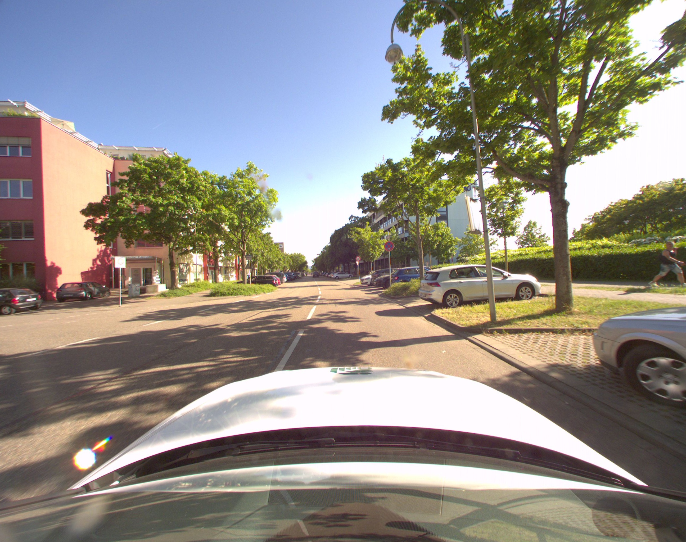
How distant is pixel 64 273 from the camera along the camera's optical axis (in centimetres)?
2274

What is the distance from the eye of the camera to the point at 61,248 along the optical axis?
2251 cm

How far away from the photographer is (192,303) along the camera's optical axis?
16.1m

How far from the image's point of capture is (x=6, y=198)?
21.1 meters

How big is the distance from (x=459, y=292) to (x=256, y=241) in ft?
123

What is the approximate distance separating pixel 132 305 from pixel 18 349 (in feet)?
37.0

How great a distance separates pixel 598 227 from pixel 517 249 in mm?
7589

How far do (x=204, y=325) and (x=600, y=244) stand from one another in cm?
2367

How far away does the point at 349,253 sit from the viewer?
5858 centimetres

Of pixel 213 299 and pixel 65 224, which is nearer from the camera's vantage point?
pixel 213 299

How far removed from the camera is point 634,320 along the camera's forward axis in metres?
2.92

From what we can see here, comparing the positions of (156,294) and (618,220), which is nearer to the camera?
(156,294)

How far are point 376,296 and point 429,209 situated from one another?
5666 mm

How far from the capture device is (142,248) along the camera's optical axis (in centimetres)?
2931

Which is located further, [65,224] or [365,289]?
[65,224]

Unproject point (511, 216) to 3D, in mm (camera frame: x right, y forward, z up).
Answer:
(8501, 13315, 2693)

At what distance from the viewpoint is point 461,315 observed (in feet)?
24.0

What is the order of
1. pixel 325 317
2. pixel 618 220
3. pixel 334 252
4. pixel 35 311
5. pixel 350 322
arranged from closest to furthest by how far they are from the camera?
pixel 350 322 → pixel 325 317 → pixel 35 311 → pixel 618 220 → pixel 334 252

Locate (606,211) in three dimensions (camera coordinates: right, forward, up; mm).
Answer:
(27303, 27099, 6080)

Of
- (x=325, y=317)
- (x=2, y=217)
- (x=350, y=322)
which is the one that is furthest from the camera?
(x=2, y=217)

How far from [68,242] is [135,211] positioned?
8511 mm

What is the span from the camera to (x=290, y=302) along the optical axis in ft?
42.4

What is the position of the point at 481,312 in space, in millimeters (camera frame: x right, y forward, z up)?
(3850, 7372, -1219)
